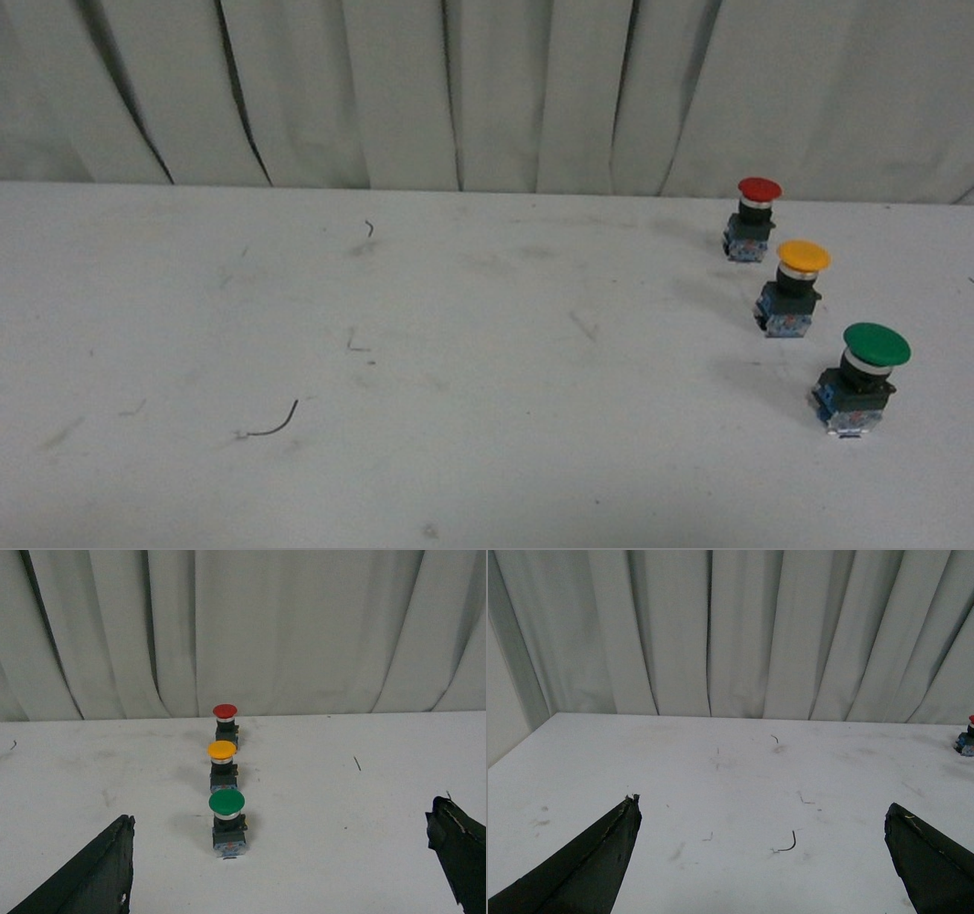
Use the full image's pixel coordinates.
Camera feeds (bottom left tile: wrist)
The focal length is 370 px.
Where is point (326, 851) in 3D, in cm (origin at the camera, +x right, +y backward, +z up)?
(9.8, -42.4, -14.0)

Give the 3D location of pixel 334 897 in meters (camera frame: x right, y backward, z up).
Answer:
(0.094, -0.372, -0.171)

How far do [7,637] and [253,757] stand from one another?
456mm

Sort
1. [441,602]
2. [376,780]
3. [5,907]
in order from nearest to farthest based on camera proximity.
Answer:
1. [5,907]
2. [376,780]
3. [441,602]

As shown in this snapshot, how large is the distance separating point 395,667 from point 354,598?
0.151 metres

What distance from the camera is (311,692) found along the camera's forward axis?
67.6 centimetres

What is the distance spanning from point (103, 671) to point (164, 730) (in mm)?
151

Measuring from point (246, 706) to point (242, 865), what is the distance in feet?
1.141

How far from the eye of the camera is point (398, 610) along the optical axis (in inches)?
23.20

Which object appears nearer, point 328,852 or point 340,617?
point 328,852

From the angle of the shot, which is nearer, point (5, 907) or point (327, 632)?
point (5, 907)

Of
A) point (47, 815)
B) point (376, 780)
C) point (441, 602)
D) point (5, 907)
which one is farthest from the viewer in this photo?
point (441, 602)

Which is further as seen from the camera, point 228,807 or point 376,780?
point 376,780

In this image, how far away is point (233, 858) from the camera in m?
0.416

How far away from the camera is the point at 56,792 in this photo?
525mm

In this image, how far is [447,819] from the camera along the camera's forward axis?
95mm

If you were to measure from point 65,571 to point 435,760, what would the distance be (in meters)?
0.642

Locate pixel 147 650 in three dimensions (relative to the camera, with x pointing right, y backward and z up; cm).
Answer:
(-16.1, -61.1, 13.7)

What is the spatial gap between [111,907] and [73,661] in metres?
0.624

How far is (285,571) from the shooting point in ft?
1.804

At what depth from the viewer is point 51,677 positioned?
2.128 feet

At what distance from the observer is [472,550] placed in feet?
1.750

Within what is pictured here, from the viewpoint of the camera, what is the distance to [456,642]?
0.618 m
